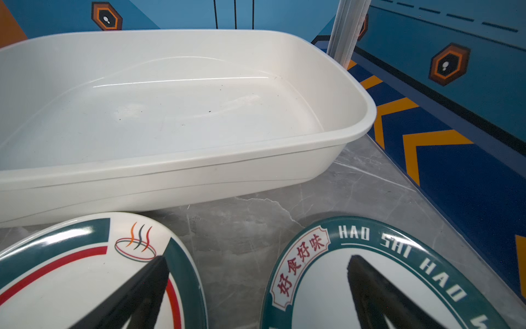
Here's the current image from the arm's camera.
Best lateral move for the gripper to clear the lettered plate located at (x=318, y=275): left.
Pushing the white plastic bin located at (x=145, y=120) to the lettered plate located at (x=318, y=275) moves it, in depth from the camera, closer
compared to the lettered plate located at (x=318, y=275), the white plastic bin located at (x=145, y=120) is more to the left in this shot.
In image terms, the vertical direction the lettered plate located at (x=318, y=275) must move to reach the white plastic bin located at (x=145, y=120) is up.
